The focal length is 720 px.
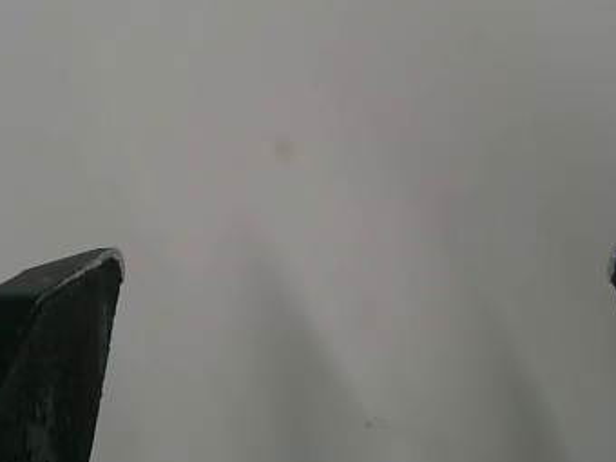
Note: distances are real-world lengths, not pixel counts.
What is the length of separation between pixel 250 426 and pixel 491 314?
0.178 ft

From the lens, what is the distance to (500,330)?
139 millimetres

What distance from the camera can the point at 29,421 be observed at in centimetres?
6.9

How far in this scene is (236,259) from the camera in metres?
0.16

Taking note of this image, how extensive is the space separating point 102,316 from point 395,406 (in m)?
0.07

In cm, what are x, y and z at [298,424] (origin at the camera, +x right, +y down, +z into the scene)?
(-0.2, 4.0, 14.8)

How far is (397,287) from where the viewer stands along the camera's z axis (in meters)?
0.15

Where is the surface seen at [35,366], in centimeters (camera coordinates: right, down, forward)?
(-2.7, 1.3, 7.0)

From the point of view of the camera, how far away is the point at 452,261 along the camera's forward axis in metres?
0.15

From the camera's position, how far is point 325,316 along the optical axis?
15.3 cm

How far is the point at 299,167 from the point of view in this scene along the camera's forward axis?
163 millimetres

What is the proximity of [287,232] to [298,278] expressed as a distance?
0.01 meters

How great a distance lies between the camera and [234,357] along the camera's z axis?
6.10 inches

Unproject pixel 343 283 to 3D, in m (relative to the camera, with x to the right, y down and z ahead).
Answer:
(0.007, 0.011, 0.153)

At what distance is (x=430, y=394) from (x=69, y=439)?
0.262 ft

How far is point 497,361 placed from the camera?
0.453ft
